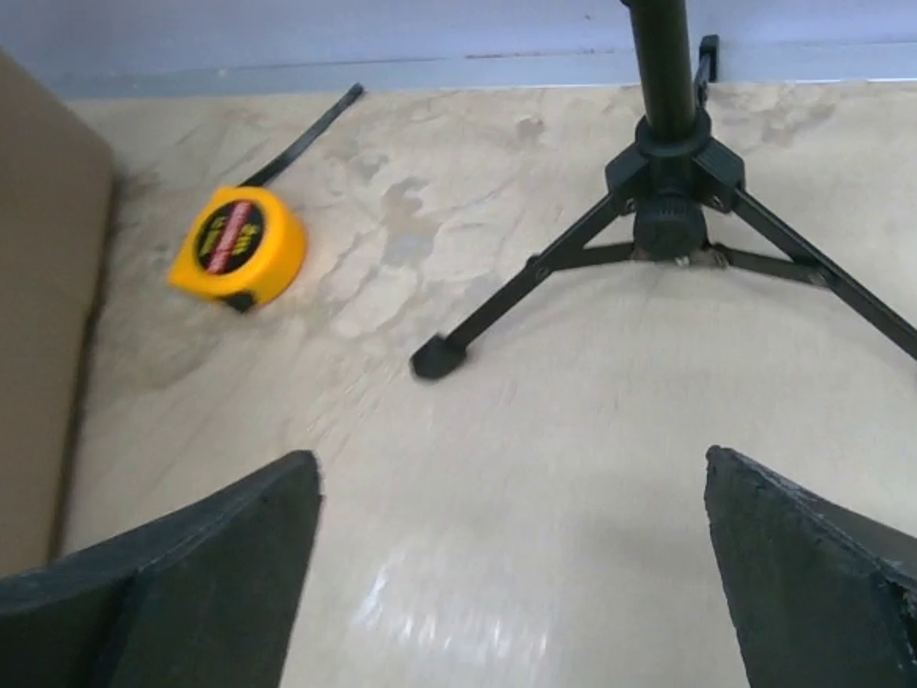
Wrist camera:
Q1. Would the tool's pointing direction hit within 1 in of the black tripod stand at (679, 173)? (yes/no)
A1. No

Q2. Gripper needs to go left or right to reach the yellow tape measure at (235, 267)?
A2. left

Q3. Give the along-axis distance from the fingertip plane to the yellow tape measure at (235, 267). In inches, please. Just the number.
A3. 6.4

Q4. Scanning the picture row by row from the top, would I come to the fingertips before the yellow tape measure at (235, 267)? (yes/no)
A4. No

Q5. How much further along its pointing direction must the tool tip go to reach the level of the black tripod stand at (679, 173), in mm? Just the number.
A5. 103

